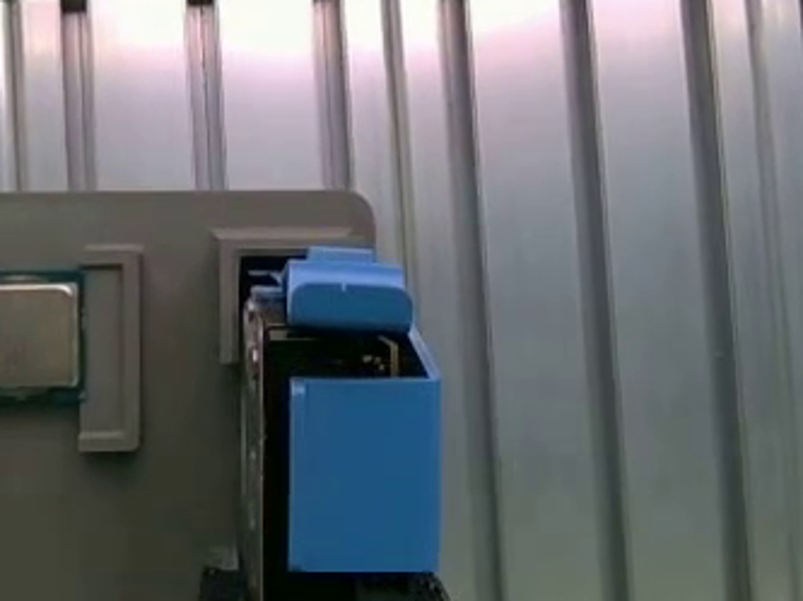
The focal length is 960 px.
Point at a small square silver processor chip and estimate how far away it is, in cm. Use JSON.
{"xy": [18, 319], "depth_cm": 26.8}
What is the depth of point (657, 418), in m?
0.298
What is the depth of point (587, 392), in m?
0.298
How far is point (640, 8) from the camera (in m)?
0.305
